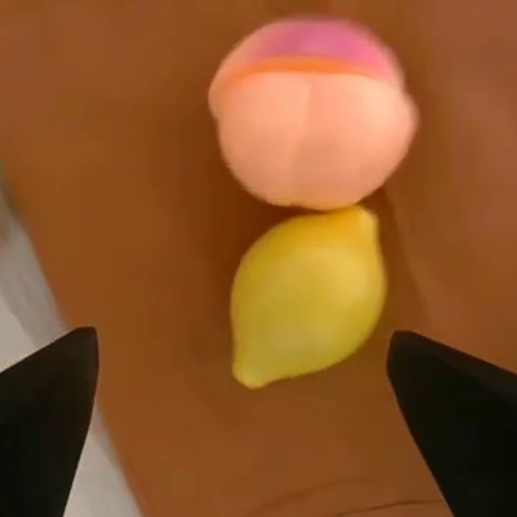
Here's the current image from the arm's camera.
the lemon located at (305, 296) width across: 4.6 cm
range the lemon located at (305, 296) to the apple located at (315, 112): 4.9 cm
the lemon located at (305, 296) camera depth: 13.2 cm
the apple located at (315, 112) depth value: 11.8 cm
